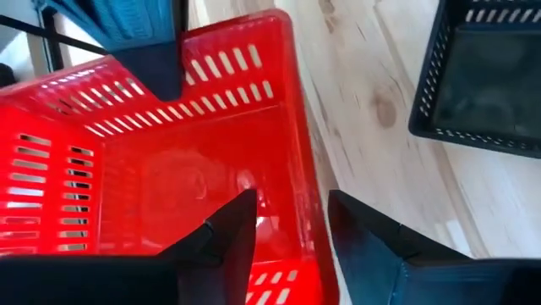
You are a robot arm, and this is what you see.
Input: What is the current distance between the fingertips and the black basket located at [489, 29]?
Options: 23.2 cm | 100.8 cm | 61.8 cm | 37.8 cm
Output: 23.2 cm
